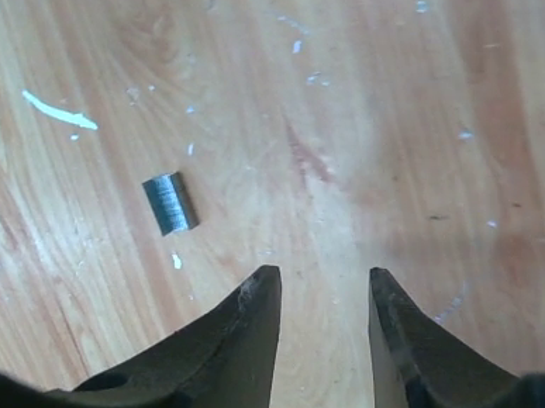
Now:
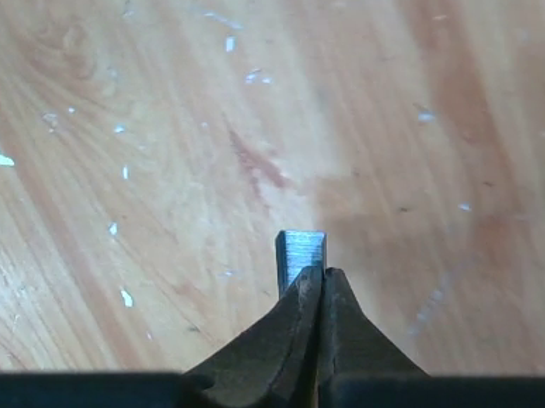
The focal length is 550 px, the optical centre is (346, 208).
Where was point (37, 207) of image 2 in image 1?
[111, 169]
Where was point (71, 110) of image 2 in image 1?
[151, 88]
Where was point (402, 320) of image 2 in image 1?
hidden
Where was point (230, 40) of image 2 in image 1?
[297, 43]
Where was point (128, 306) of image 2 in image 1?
[177, 267]
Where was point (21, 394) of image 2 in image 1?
on the gripper
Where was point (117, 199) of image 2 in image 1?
[180, 171]
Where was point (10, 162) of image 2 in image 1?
[94, 126]
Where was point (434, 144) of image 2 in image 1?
[470, 161]
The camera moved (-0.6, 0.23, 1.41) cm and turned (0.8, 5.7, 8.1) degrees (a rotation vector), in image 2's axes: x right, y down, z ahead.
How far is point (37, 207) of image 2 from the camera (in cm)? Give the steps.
In image 1: (111, 169)
Lens distortion: small
Corrected for the turn = (111, 169) rotated by (-0.8, -5.7, -8.1) degrees = (41, 214)
Parallax in y = 214 - 207 = 7 px, too small to triangulate
Depth by eye ≈ 18.4 cm
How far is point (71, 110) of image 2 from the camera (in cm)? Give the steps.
In image 1: (151, 88)
Lens distortion: small
Corrected for the turn = (151, 88) rotated by (-0.8, -5.7, -8.1) degrees = (72, 125)
Parallax in y = 125 - 110 = 15 px
Pixels from centre = 125 - 208 = -83 px
Depth = (focal length · move down - pixels from centre · move ahead) / parallax = (550 · 0.23 - (-83) · 1.41) / 15 = (126.5 - (-117.03)) / 15 = 243.53 / 15 = 16.2 cm
